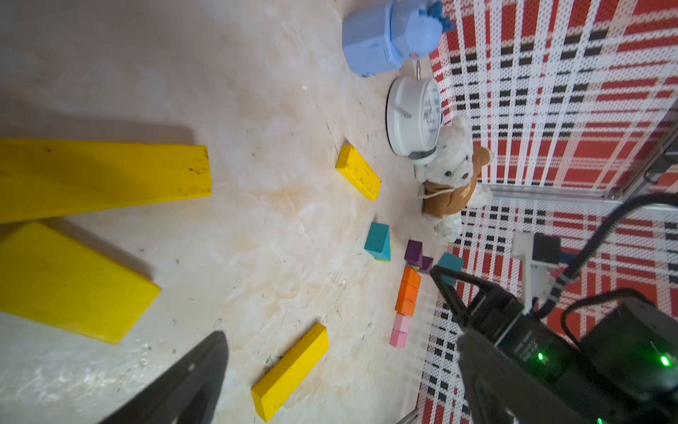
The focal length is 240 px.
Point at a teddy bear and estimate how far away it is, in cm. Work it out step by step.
Position in the image: (453, 189)
Opposite edges: (423, 212), (480, 147)
Size in pixels = √((480 − 423)² + (212 − 147)²) = 86 px
Actual size ≈ 19.1 cm
Distance = focal length × actual size ÷ size in pixels = 240 × 19.1 ÷ 86 = 53.3 cm
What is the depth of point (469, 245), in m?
0.86
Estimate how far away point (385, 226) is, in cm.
34.8
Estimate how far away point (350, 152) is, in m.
0.27
